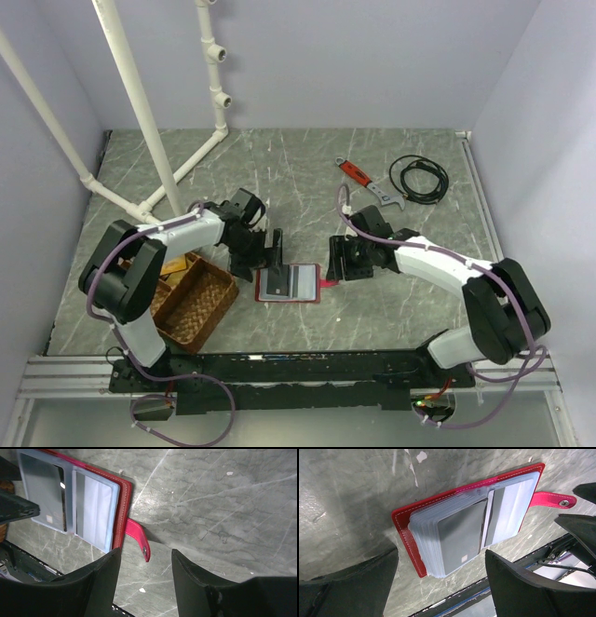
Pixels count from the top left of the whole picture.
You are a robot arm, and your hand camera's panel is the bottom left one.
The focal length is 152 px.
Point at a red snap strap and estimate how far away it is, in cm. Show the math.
Position in the image: (139, 537)
Opposite edges: (126, 520), (150, 553)
Size in pixels = √((150 − 126)² + (553 − 520)²) = 41 px
Real size ≈ 4.6 cm
Depth = focal length × real size ÷ size in pixels = 152 × 4.6 ÷ 41 = 17.1 cm
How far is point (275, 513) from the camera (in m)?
0.12
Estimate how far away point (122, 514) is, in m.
0.17
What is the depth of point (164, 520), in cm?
15.7
